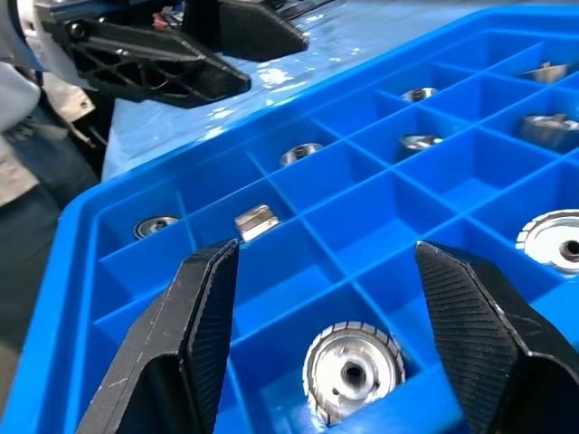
Input: What's the distance from my viewpoint to the roller at (352, 370) (cm)?
Output: about 12.7cm
Input: Looking at this photo, what's the depth of the spot at (100, 231) (cm)?
Output: about 23.1cm
Input: In this image, which is closer: the spot at (311, 249) or the spot at (117, 90)?
Output: the spot at (117, 90)
Input: Which one's nearer, the spot at (324, 130) or the spot at (169, 297)?
Output: the spot at (169, 297)
